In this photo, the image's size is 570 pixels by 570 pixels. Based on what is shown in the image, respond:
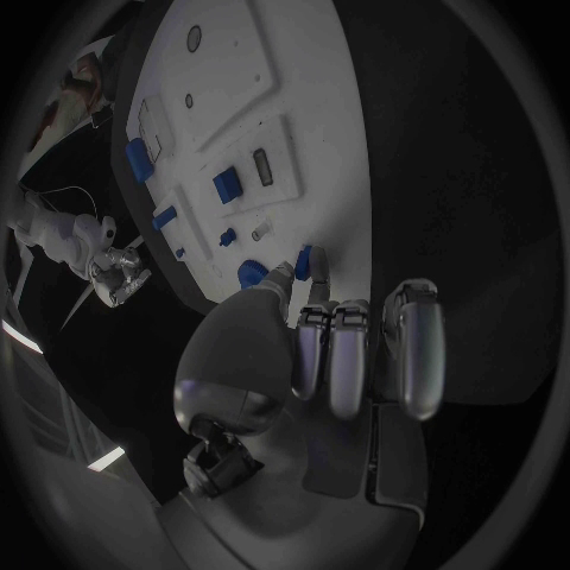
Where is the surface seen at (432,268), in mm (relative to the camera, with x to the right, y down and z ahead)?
(117, -11, 99)

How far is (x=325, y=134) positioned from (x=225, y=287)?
0.275 meters

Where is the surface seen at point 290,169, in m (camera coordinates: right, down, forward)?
(0.002, -0.067, 0.104)

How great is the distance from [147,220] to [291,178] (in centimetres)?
49.3

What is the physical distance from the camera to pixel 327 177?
10.3 cm

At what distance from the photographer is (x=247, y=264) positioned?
201 millimetres

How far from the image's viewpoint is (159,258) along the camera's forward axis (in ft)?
1.610

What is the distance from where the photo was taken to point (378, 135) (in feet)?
0.246

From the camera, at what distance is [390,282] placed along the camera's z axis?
0.420 feet

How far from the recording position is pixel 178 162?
161 millimetres

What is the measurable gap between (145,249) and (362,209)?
1.543 meters

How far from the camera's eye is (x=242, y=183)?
131mm

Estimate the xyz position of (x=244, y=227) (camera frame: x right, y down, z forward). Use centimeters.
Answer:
(-5.0, -5.4, 17.6)

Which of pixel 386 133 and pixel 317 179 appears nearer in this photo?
pixel 386 133

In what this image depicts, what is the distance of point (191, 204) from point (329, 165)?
0.652 feet

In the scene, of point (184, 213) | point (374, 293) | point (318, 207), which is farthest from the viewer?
point (184, 213)

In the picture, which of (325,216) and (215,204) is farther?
(215,204)

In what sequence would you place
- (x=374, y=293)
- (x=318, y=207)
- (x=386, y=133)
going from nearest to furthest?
1. (x=386, y=133)
2. (x=318, y=207)
3. (x=374, y=293)

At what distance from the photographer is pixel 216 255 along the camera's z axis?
24.6 centimetres

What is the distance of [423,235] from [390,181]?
0.137ft

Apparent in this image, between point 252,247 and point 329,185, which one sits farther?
point 252,247

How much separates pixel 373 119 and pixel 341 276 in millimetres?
107

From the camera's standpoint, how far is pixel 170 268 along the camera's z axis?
479 millimetres
